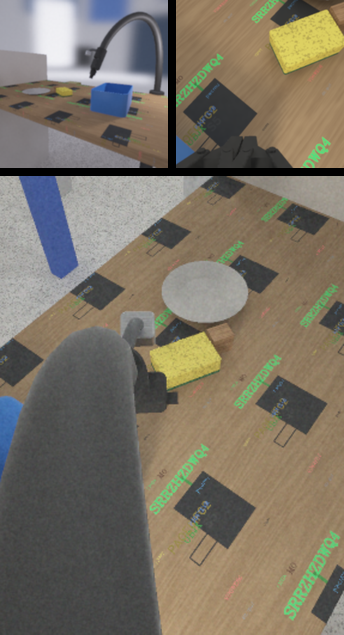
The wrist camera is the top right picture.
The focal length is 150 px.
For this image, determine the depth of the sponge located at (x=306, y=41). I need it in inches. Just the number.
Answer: 8.5
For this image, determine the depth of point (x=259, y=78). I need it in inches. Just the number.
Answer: 9.5
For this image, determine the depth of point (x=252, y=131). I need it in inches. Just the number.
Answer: 8.7
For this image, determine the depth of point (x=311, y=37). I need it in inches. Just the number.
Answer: 8.5
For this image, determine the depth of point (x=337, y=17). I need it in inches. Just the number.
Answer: 8.6
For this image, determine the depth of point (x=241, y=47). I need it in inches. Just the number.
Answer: 10.2
